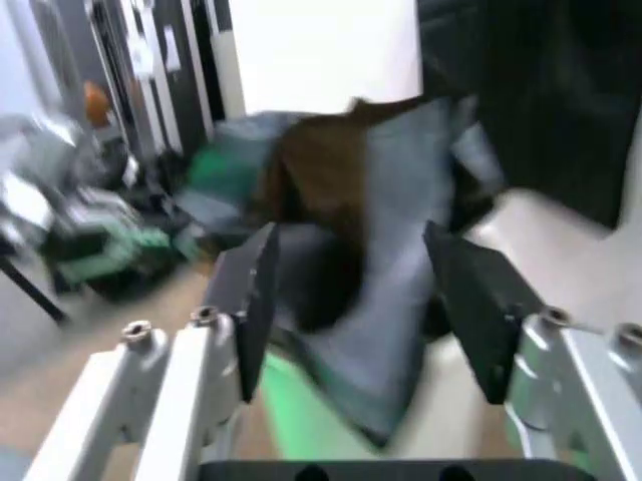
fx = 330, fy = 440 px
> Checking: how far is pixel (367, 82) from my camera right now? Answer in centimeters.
69.3 centimeters.
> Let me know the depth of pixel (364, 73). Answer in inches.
Around 27.2 inches.
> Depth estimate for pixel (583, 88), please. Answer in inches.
Roughly 15.7 inches.
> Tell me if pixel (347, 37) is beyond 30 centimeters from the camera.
Yes
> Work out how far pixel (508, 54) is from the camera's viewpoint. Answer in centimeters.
It's about 45.9 centimeters away.
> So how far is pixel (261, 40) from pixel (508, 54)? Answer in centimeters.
Best guess: 65.4 centimeters.
